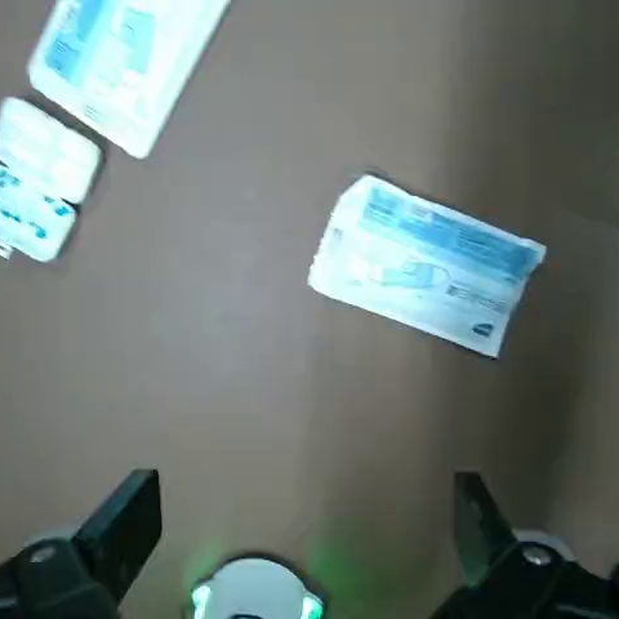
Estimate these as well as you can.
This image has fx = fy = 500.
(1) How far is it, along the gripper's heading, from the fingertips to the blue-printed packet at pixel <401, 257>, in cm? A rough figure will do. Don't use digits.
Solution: forty-three centimetres
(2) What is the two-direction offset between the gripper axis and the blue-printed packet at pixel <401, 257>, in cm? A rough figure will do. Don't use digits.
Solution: right by eight centimetres, up by six centimetres
